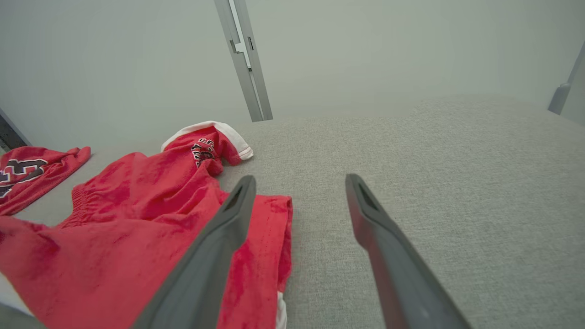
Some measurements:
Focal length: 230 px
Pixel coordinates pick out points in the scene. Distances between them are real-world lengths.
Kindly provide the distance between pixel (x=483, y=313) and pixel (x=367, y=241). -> roughly 13.3 cm
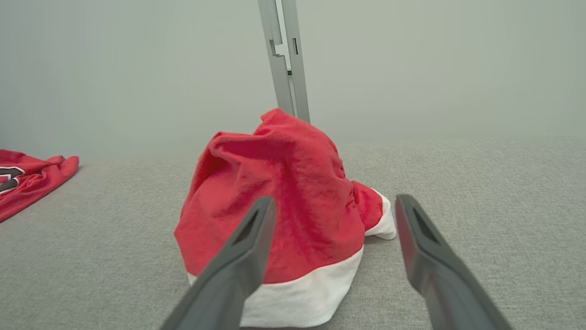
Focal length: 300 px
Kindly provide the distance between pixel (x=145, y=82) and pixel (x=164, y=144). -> roughly 17.1 cm
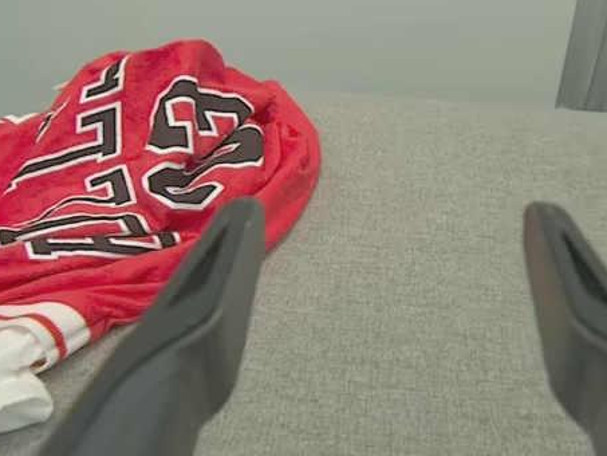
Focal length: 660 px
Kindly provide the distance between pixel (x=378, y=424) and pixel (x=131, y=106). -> roughly 19.5 cm
